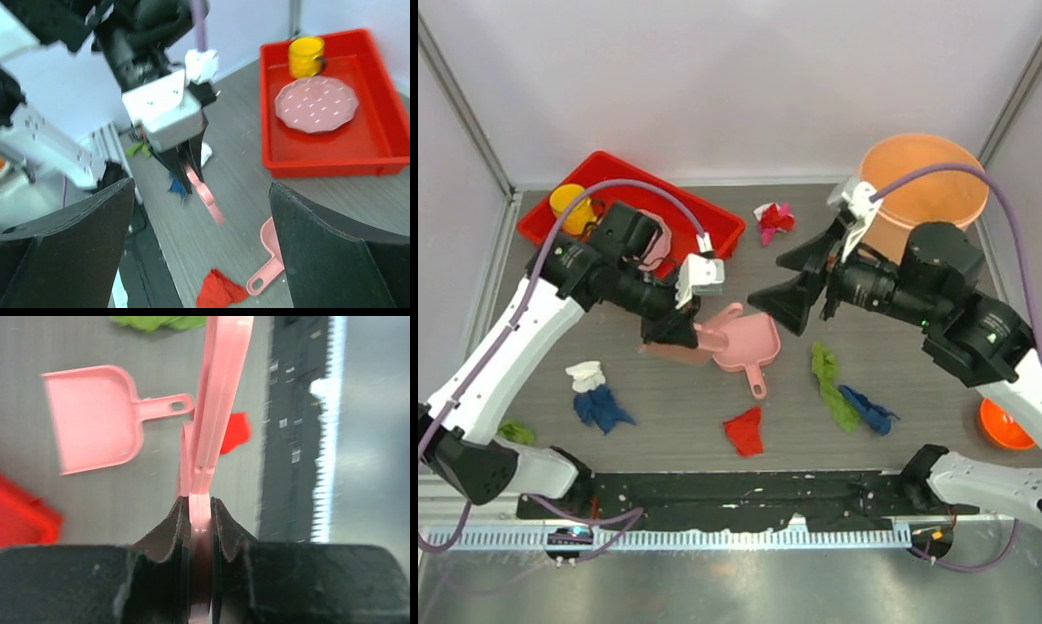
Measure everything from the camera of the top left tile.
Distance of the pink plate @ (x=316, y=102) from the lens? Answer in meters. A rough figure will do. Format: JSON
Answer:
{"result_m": 0.65}
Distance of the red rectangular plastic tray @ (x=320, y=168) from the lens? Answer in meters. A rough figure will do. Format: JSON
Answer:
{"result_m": 0.51}
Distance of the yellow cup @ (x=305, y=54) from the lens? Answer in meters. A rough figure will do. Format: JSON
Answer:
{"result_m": 0.66}
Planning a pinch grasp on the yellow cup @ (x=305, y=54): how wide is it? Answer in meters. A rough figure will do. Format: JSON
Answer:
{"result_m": 0.09}
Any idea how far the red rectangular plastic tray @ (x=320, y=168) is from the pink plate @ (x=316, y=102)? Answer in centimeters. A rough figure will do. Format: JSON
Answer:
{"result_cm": 22}
